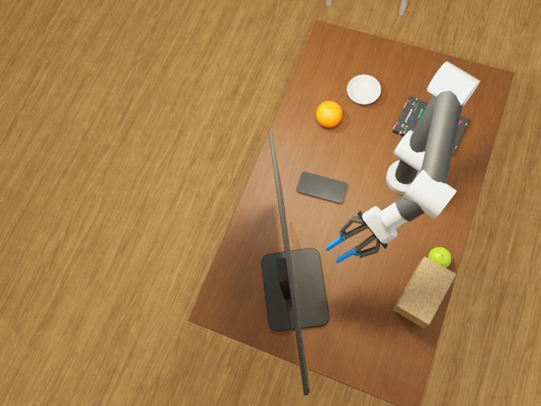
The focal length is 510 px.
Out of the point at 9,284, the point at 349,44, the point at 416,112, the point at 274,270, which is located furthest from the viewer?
the point at 9,284

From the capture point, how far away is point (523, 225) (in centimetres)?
221.9

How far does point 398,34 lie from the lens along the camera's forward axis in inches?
101.90

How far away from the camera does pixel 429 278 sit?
1.339 m

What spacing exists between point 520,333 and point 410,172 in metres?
1.114

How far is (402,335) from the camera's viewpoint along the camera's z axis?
137.4 cm

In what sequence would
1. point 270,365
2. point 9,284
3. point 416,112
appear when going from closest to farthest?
1. point 416,112
2. point 270,365
3. point 9,284

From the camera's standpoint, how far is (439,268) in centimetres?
134.6

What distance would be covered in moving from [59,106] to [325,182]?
170.9 cm

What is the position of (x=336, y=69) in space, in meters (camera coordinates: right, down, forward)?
(0.215, -0.435, 1.661)

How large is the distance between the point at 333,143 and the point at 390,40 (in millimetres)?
415

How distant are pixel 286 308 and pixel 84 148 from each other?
5.157 feet

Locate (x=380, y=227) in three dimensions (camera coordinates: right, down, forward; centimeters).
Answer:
(25.2, 5.7, 117.0)

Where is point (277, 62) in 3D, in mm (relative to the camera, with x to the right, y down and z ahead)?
(36, -713, 2593)

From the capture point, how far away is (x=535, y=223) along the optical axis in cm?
221.8

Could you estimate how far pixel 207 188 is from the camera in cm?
239.7

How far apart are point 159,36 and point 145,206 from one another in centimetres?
95.1

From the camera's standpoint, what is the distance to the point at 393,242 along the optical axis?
4.788ft

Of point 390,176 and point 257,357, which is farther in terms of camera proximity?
point 257,357

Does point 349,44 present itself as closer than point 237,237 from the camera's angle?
No

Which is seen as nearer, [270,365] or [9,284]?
[270,365]

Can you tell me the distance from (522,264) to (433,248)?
98.6 cm

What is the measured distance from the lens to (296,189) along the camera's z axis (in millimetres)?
1528
